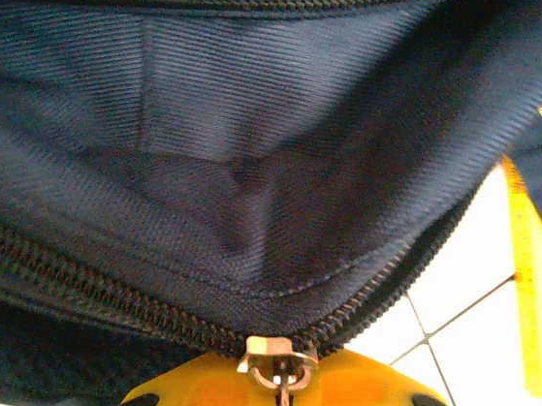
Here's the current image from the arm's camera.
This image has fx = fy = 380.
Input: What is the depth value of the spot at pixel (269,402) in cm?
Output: 6.2
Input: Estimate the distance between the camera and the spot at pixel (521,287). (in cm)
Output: 20.5
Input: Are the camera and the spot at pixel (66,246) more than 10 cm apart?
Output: No
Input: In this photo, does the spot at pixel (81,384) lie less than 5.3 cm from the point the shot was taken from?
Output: No
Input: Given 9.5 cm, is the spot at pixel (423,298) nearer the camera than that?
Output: No
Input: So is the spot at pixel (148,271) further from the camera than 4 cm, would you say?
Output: Yes
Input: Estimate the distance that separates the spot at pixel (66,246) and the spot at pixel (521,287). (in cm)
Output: 22.2
